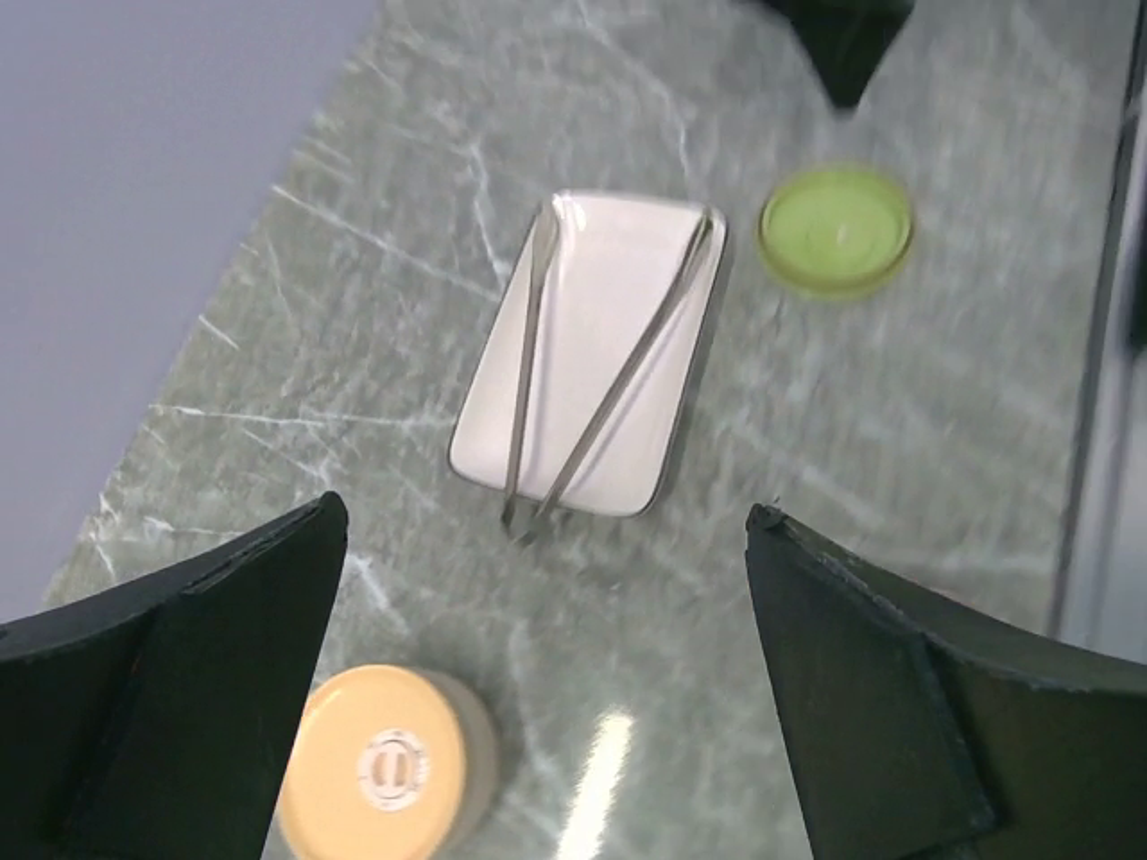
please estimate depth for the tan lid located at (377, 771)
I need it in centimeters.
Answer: 39.5 centimeters
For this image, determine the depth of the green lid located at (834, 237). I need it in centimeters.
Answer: 52.3 centimeters
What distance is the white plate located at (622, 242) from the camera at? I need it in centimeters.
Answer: 54.3 centimeters
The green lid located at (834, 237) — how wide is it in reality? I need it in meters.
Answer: 0.108 meters
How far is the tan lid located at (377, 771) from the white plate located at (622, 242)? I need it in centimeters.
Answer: 40.0 centimeters
